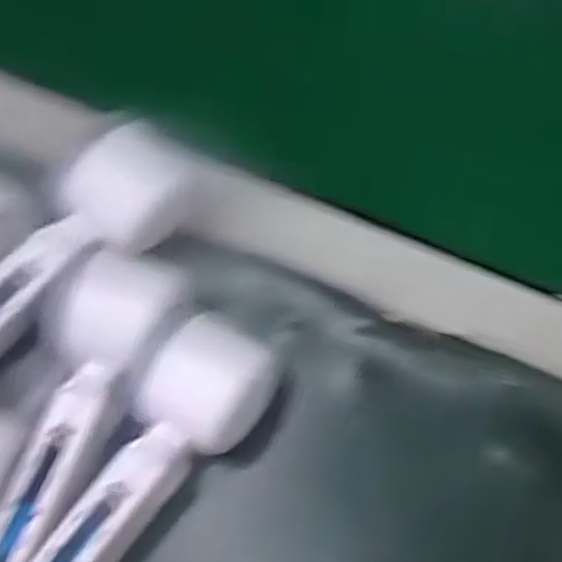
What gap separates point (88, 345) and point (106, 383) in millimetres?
20

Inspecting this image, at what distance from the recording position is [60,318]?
1.377 feet

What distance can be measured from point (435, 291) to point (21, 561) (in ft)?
0.82

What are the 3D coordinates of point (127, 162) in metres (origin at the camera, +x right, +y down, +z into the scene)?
(-0.077, -0.059, 0.452)

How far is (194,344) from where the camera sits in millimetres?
404

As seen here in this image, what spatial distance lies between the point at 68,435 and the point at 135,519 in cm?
5.1

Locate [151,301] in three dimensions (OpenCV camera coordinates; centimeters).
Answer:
(-6.5, 1.1, 44.2)

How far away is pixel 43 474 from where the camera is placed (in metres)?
0.41

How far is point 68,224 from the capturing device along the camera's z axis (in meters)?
0.44

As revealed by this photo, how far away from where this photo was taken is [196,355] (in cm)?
40.4

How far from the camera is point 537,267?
2.080ft

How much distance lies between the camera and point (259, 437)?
0.44m

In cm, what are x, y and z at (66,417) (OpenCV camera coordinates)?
(-10.0, 6.5, 41.2)

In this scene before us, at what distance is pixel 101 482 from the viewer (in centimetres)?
40.2

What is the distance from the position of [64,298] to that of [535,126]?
37.0cm

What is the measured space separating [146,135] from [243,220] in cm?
6.6

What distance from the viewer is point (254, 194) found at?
480 mm

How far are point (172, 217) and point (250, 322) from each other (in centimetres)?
6.9
